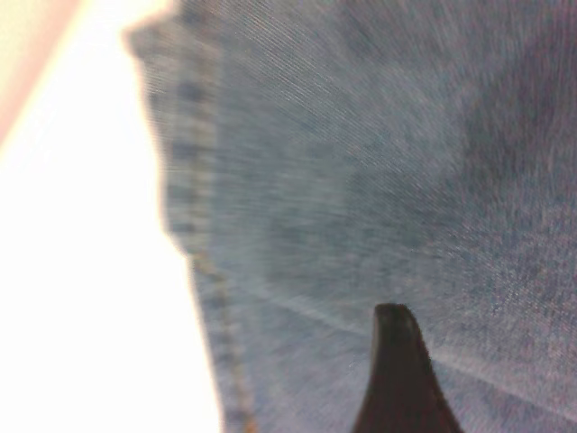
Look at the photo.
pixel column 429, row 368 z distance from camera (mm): 98
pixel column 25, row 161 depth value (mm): 283
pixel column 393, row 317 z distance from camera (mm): 117
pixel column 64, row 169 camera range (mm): 279
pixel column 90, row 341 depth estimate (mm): 299
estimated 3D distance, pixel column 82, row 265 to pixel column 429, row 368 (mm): 234
